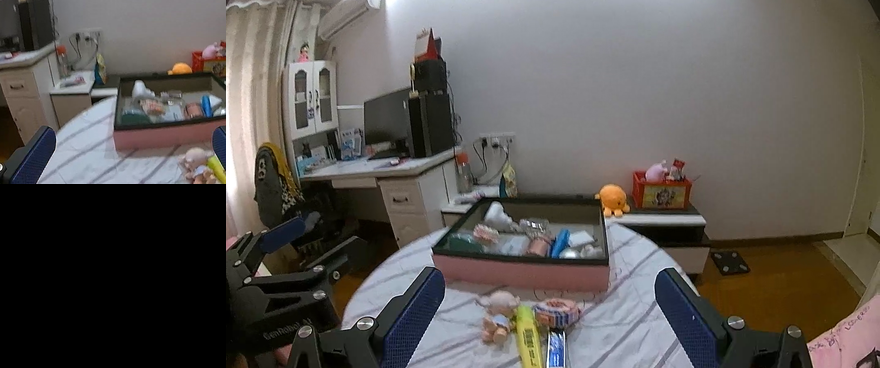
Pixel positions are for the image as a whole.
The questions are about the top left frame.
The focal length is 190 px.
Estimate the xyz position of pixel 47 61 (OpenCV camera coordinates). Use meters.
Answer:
(-0.465, -0.202, 1.278)

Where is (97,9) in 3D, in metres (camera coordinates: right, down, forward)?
(-0.131, -0.638, 1.380)

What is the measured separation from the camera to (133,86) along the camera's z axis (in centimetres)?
53.5

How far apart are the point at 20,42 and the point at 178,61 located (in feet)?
4.08

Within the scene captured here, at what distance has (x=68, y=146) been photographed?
371 millimetres

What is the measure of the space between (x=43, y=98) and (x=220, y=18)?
150.1 cm

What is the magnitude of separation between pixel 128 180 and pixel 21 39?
123.3 centimetres

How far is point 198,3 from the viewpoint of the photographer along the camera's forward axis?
1.27 m

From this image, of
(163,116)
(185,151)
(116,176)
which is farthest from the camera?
(163,116)

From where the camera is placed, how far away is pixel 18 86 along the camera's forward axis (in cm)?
112.5

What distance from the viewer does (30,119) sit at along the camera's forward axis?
123.7 centimetres

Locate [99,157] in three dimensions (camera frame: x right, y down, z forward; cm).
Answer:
(-2.6, 12.1, 33.7)

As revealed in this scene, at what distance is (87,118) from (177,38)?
1.22 meters

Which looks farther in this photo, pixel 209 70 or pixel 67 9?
pixel 67 9

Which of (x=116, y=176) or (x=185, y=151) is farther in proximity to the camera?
(x=185, y=151)

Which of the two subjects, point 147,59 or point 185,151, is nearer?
point 185,151

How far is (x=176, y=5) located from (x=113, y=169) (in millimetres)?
1367

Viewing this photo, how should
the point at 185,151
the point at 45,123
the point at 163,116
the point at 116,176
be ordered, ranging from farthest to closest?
the point at 45,123 > the point at 163,116 > the point at 185,151 > the point at 116,176

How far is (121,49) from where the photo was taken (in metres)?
1.50

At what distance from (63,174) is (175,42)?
4.522 ft

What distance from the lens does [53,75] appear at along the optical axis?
1.37m

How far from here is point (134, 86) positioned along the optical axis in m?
0.48

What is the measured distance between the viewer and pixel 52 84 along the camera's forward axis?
134.4 centimetres
